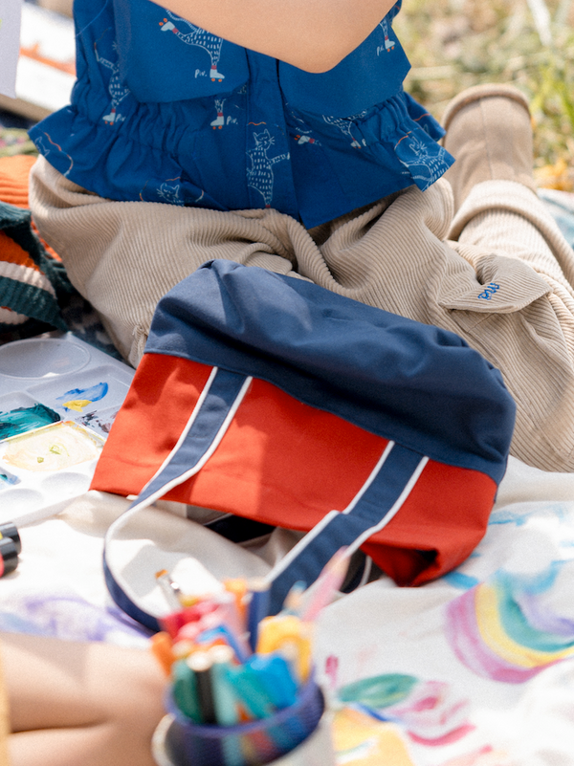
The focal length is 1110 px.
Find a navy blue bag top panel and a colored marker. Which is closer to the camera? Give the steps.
Navy blue bag top panel: at (343, 361), depth: about 93.9 cm
Colored marker: at (203, 685), depth: about 65.4 cm
Compare the depths: 65.4 < 93.9
Closer: colored marker
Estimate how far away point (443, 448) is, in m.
0.942
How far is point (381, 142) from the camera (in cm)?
121.3
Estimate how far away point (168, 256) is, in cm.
117.6
